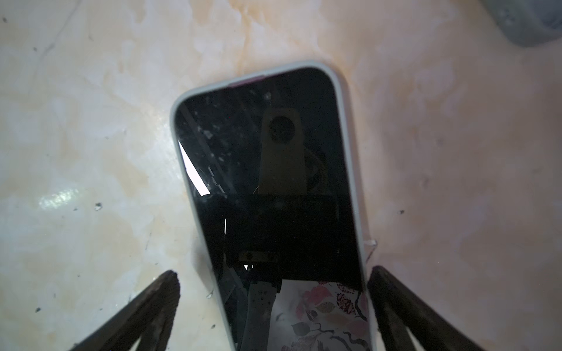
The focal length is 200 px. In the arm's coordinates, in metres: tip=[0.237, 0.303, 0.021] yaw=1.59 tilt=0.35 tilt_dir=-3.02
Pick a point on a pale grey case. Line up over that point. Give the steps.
Pale grey case: pixel (267, 170)
Going straight down, the gripper lands at: (271, 268)
Offset right in the picture ≈ -0.001 m
Offset up in the picture ≈ 0.049 m
Picture right, in the arm's axes = (cos(yaw), sin(yaw)) = (cos(1.59), sin(1.59)) = (-0.019, 1.000)
Picture up, in the arm's axes = (-sin(yaw), cos(yaw)) = (-1.000, -0.019)
Move = offset right · picture right + offset up · picture up = -0.001 · (-0.019, 1.000) + 0.049 · (-1.000, -0.019) = (-0.049, -0.002) m
New position = tip + move = (0.237, 0.303) + (-0.049, -0.002) = (0.188, 0.301) m
Length of the move = √((-0.049)² + (-0.002)²) = 0.049 m
Lined up to begin with (within 0.02 m)? 0.049 ≥ 0.02, so no
